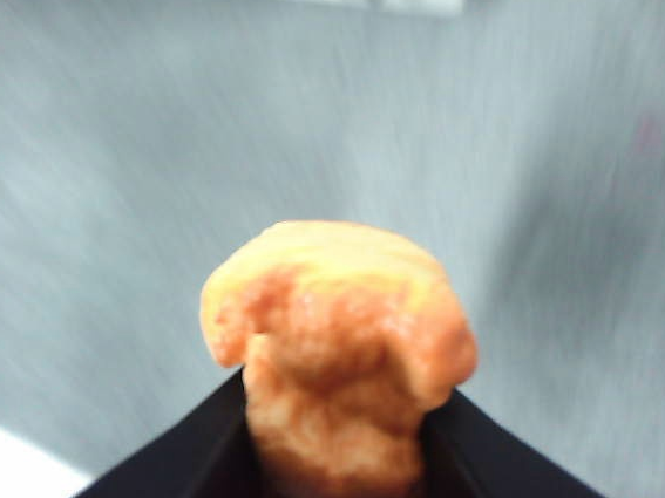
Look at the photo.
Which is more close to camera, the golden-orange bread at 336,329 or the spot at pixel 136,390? golden-orange bread at 336,329
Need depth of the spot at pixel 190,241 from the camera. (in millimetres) 328
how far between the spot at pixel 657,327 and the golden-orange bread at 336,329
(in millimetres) 223
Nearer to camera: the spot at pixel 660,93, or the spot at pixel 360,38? spot at pixel 660,93
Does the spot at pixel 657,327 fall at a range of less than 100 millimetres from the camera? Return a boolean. False
